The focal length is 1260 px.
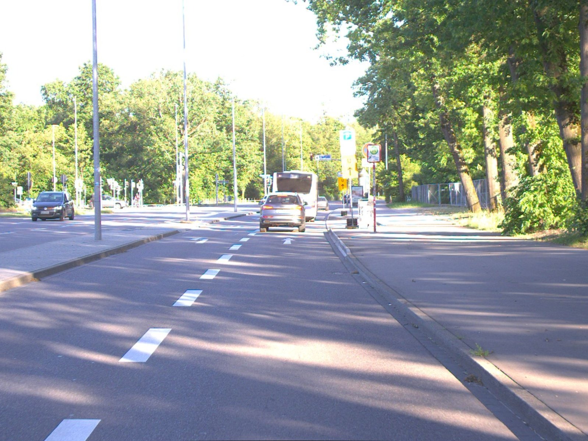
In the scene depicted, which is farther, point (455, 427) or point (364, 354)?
point (364, 354)

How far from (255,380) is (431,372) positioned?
5.22 feet

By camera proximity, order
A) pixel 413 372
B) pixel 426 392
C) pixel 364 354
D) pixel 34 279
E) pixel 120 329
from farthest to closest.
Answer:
pixel 34 279
pixel 120 329
pixel 364 354
pixel 413 372
pixel 426 392

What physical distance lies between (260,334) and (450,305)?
10.6 ft

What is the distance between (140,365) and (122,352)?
0.93 m

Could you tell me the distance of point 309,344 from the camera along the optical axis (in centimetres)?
1286

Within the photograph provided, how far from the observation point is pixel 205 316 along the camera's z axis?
15658 millimetres

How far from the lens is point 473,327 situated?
1346cm

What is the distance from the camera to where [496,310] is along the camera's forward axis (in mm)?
15080

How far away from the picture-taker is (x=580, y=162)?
36.4 m

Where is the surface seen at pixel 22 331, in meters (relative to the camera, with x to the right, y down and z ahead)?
(-2.95, 1.20, 13.66)

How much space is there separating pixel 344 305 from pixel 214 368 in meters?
6.59

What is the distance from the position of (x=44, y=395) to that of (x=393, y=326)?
6077mm

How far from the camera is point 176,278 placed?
22295 millimetres

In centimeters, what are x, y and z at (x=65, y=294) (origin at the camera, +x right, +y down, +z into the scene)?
(-336, 109, 1854)

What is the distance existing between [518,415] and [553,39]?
2420 centimetres

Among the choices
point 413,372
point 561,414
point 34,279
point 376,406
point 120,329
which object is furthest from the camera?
point 34,279

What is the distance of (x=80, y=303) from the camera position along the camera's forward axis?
17.2m

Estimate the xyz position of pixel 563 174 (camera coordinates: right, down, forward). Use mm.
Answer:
(7632, -1291, 35785)

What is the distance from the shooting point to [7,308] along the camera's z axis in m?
16.4

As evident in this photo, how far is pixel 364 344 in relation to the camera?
1297 cm

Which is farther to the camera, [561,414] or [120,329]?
[120,329]

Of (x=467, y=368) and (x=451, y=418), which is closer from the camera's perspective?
(x=451, y=418)
